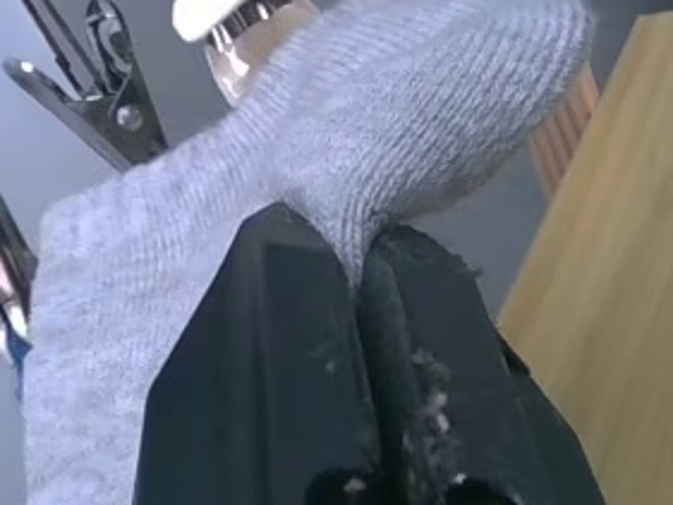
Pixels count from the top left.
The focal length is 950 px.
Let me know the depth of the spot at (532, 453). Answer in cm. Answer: 6.9
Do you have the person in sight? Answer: No.
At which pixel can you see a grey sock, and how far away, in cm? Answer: (295, 151), 10.0 cm
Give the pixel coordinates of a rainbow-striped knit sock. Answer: Rainbow-striped knit sock not found.
